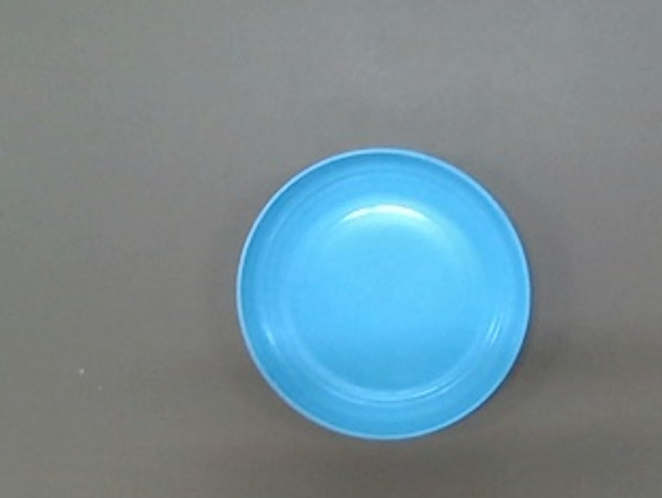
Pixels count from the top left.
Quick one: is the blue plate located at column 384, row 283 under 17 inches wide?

yes

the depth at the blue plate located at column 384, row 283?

about 22 inches

